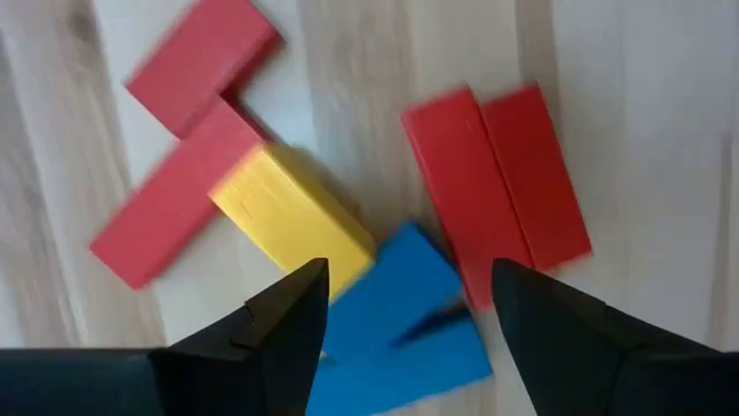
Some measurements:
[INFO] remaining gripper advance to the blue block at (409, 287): 32 millimetres.
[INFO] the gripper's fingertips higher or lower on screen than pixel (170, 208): Lower.
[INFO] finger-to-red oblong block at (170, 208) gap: 105 millimetres.
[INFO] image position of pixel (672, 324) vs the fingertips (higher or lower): Lower.
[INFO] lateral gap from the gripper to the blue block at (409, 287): Right by 4 millimetres.
